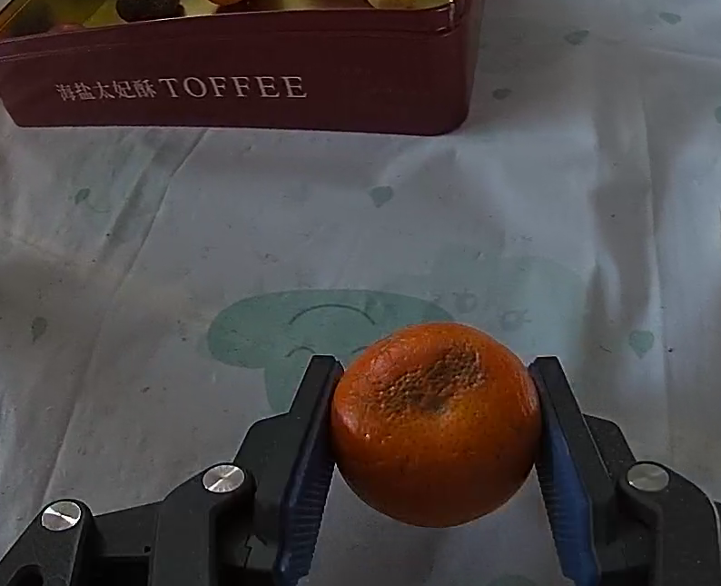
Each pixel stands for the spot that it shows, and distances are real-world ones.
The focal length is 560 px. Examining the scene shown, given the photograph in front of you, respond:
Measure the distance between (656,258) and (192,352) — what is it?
0.468 ft

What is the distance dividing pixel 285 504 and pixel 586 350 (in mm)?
99

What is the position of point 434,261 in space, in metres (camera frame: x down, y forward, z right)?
(-0.009, 0.166, 0.022)

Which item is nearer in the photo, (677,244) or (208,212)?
(677,244)

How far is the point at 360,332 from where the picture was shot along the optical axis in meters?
0.16

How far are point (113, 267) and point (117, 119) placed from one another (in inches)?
3.10

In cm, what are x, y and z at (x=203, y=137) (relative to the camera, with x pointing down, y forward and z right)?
(-6.0, 21.2, -6.4)

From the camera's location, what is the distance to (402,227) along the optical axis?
17.4cm

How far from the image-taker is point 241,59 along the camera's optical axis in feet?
0.59

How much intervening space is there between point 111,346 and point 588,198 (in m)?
0.16

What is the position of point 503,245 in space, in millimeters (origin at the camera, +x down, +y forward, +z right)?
(-14, 164, 43)

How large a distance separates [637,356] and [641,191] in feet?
0.20

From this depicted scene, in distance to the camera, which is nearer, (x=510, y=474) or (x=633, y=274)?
(x=510, y=474)

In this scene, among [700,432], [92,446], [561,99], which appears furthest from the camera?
[561,99]

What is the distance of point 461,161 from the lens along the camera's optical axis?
183mm

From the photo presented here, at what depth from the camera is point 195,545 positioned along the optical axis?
67 mm

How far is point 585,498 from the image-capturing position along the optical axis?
7.2 centimetres

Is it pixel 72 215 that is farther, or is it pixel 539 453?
pixel 72 215

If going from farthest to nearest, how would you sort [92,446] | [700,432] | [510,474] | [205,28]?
[205,28], [92,446], [700,432], [510,474]

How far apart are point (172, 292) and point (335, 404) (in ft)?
0.31

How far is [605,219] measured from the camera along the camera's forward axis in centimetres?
16.2

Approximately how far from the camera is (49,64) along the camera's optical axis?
19.9 cm

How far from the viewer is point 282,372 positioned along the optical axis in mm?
155
